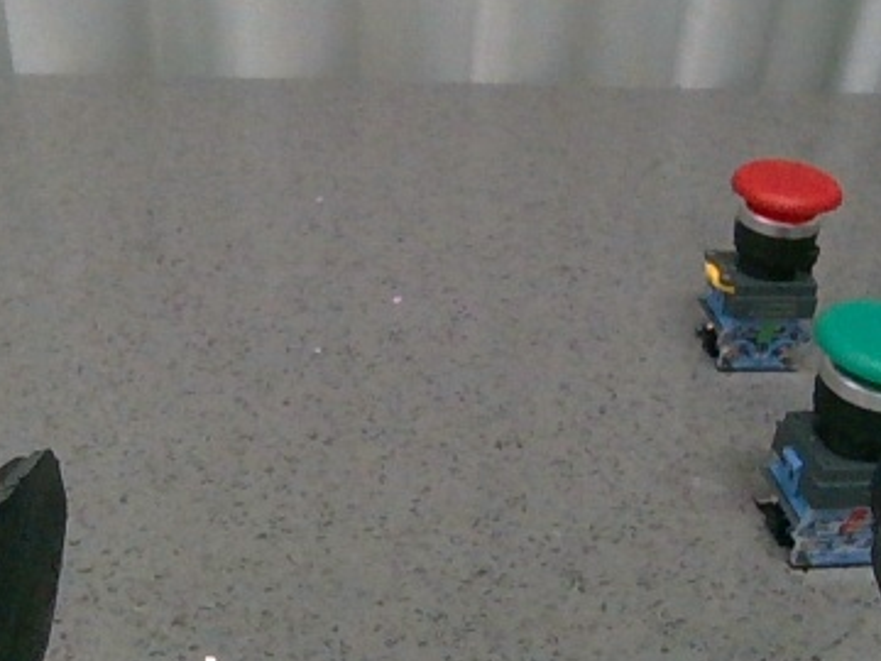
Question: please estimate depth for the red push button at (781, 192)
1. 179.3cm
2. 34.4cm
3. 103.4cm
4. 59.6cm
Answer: 2. 34.4cm

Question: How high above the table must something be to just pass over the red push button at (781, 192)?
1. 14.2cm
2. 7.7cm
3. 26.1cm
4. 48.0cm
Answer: 2. 7.7cm

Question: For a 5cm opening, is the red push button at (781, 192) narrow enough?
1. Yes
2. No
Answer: 1. Yes

